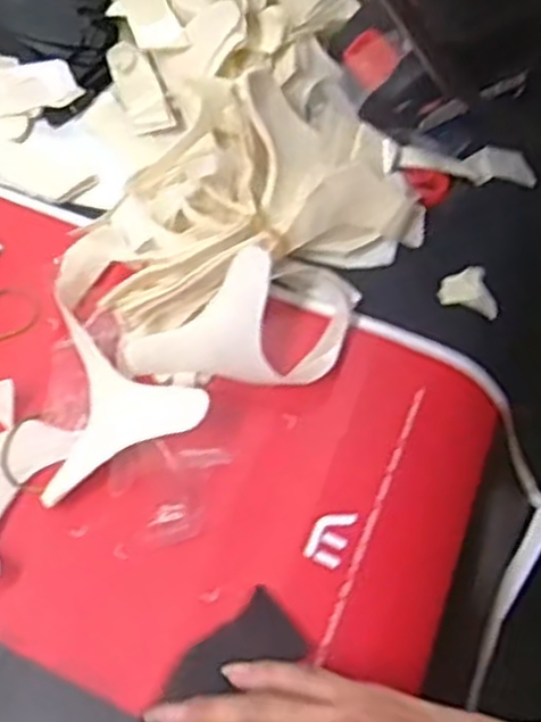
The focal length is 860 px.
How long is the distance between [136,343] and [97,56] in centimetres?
20.7

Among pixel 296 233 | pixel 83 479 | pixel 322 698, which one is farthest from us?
pixel 296 233

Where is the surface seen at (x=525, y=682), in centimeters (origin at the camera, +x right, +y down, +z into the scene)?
(30.3, 38.8, 110.8)

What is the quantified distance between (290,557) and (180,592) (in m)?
0.06

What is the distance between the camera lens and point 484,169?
0.53 metres

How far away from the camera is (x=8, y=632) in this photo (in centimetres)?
39.2

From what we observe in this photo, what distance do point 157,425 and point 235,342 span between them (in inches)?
2.41

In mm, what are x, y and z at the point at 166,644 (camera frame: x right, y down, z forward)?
(-48, 129, 395)

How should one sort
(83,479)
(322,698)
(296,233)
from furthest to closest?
(296,233) → (83,479) → (322,698)

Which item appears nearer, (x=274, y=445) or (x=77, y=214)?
(x=274, y=445)

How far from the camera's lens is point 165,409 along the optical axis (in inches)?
16.31

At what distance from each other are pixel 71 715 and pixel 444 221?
0.33 metres

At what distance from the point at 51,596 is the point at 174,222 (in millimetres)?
205

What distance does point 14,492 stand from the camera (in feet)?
1.37

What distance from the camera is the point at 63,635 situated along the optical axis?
1.295 feet

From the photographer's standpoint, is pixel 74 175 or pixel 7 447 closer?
pixel 7 447

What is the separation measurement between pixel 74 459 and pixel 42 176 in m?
0.19

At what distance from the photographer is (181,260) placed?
44.8 cm

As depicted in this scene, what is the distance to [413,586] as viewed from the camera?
1.389 feet

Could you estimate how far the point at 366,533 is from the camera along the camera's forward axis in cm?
42.4

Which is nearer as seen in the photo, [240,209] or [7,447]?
[7,447]

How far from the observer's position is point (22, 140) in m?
0.52

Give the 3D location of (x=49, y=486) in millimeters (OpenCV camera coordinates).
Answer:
(-110, 62, 418)
